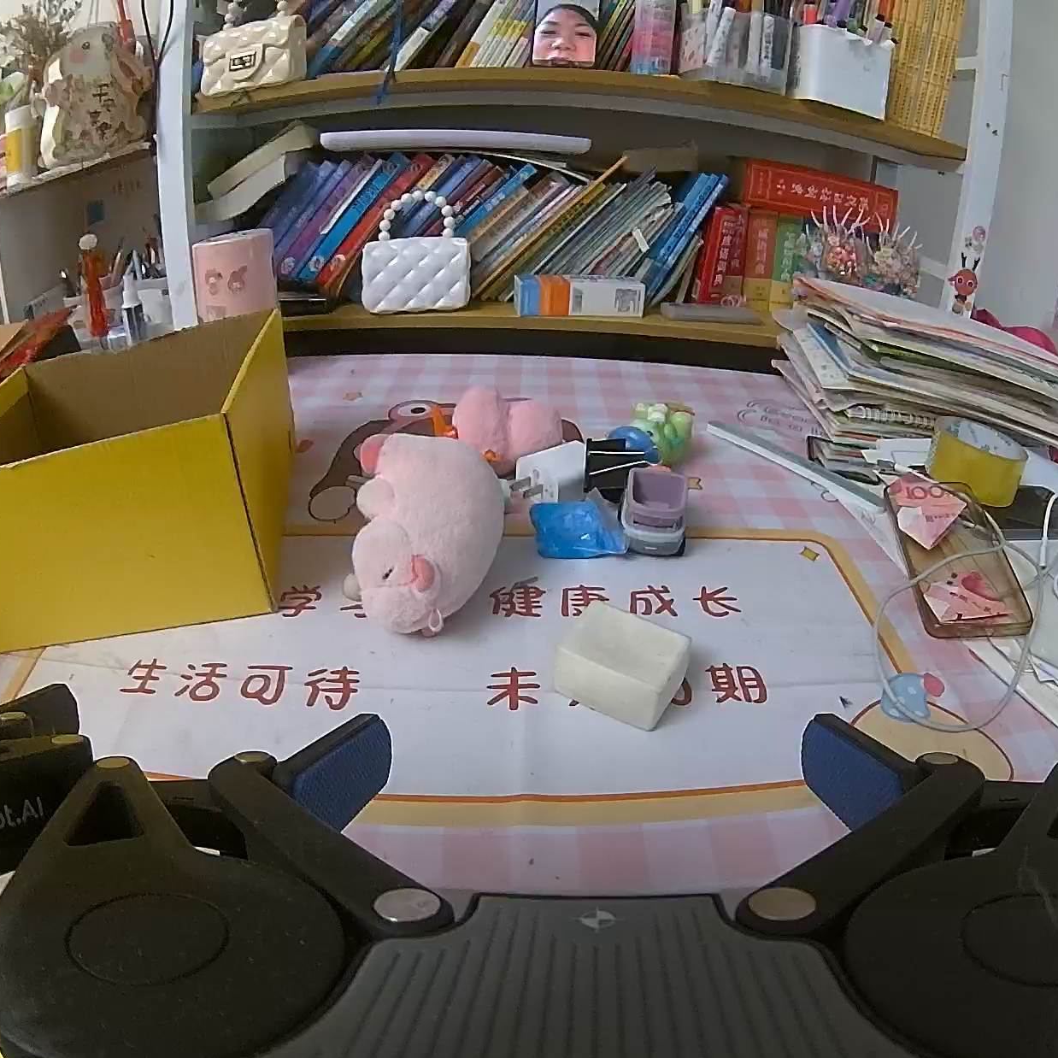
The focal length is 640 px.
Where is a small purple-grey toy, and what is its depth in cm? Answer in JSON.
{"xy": [655, 514], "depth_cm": 36.8}
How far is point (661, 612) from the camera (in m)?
0.350
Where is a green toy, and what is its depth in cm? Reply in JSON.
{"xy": [668, 428], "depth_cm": 46.9}
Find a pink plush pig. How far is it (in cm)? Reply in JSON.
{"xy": [429, 531], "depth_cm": 29.9}
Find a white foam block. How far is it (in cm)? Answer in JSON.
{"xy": [621, 667], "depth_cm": 27.7}
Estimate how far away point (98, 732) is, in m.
0.238
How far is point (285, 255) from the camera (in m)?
0.669
